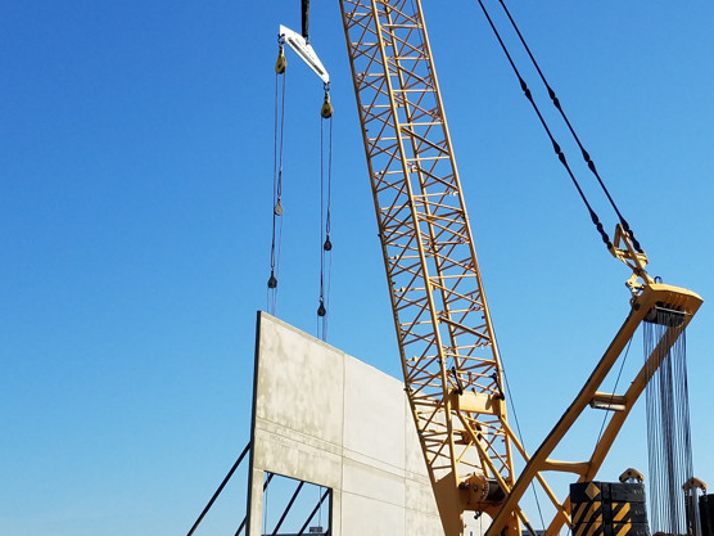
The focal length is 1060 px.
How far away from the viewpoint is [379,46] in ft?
102

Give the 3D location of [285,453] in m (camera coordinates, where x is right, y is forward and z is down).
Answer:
(-1.75, 27.00, 4.61)

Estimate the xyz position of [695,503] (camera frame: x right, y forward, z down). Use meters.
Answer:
(7.38, 23.02, 5.11)

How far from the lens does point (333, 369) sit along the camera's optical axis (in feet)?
99.8

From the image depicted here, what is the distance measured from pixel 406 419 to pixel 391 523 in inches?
145

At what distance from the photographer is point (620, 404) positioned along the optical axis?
78.8ft

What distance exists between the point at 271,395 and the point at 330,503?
482 cm

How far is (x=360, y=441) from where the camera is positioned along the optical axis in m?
31.8

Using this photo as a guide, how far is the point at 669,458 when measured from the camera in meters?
23.1

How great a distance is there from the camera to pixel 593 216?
2596 cm

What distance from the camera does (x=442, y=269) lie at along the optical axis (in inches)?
1166

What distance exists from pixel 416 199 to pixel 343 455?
24.8ft

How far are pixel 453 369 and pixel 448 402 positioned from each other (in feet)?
3.72

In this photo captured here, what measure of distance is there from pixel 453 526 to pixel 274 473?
480cm

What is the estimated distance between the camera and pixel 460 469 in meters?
27.6

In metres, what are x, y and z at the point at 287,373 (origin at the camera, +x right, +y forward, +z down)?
(-1.77, 27.65, 2.70)

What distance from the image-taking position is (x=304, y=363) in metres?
28.8

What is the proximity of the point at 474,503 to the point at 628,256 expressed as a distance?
7.33m
